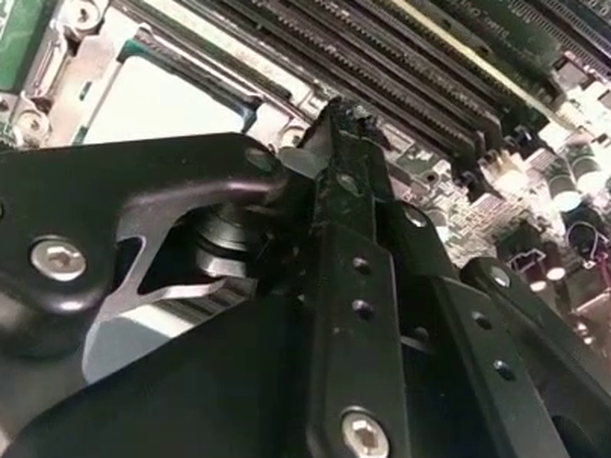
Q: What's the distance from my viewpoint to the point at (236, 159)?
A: 10.6 cm
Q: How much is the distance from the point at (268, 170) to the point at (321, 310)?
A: 3.7 cm
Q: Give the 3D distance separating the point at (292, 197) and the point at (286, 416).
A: 5.2 cm
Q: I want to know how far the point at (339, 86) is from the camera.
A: 16.7 cm
